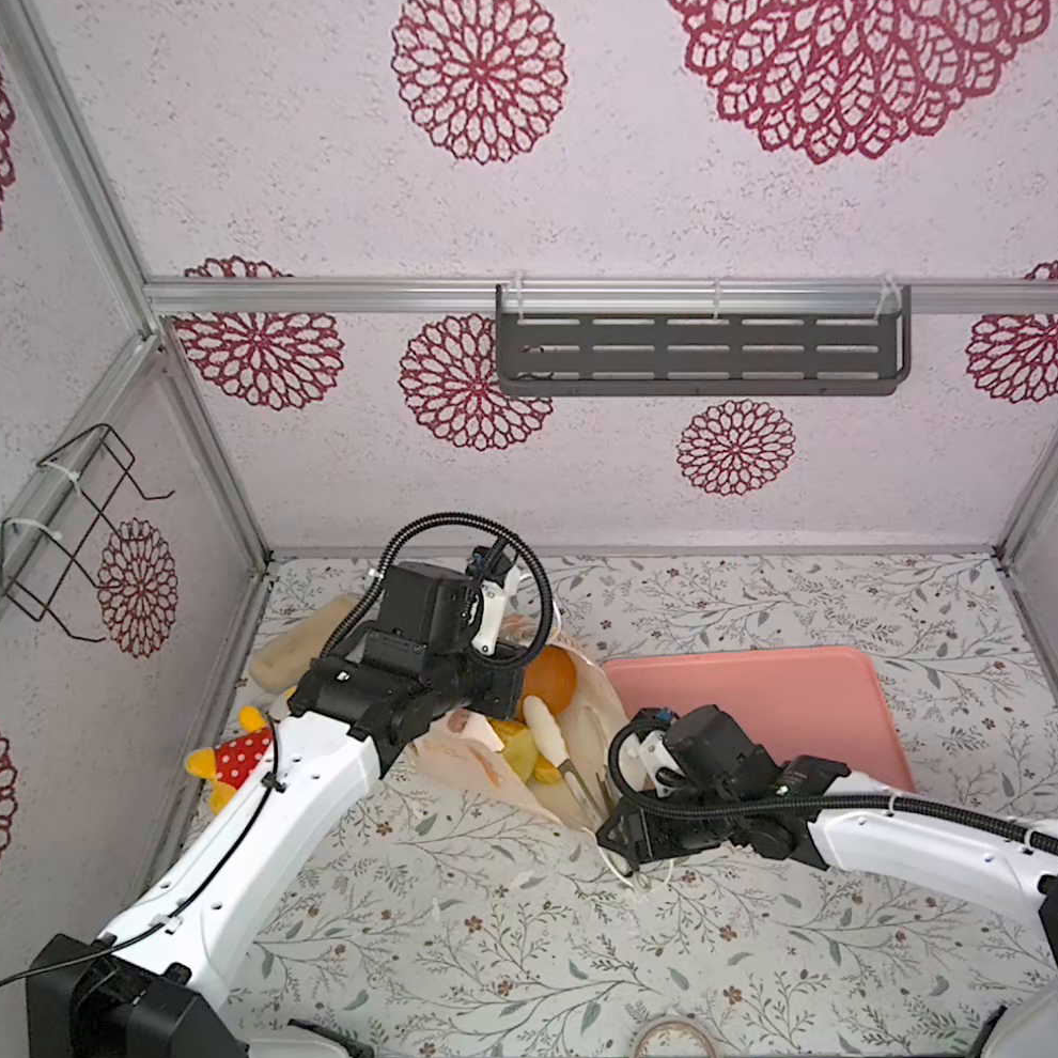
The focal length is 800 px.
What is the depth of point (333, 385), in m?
1.058
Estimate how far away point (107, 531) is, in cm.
84.3
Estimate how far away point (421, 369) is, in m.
1.039
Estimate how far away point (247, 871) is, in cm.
45.7
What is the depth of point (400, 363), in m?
1.038
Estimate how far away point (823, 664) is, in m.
1.118
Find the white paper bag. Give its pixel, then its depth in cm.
(598, 721), 95.9 cm
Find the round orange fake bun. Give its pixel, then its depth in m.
(549, 675), 0.932 m
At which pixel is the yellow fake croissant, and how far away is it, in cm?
(515, 743), 88.1 cm
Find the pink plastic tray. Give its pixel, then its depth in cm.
(837, 710), 105.9 cm
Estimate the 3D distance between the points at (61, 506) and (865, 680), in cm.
96.1
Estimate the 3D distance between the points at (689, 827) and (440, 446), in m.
0.675
